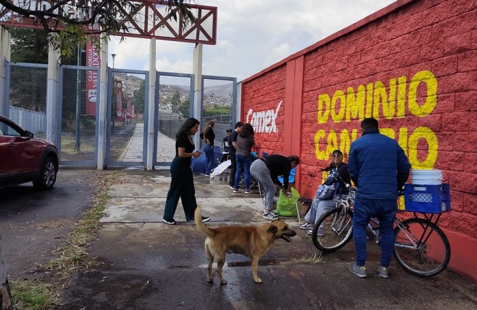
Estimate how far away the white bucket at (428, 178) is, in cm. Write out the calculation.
Endpoints: (410, 177), (442, 177)
Real span ≈ 33.4 cm
Span in pixels = 442 - 410 = 32 px
Focal length ≈ 390 px
Depth = focal length × real span / span in pixels = 390 × 33.4 / 32 = 407.1 cm
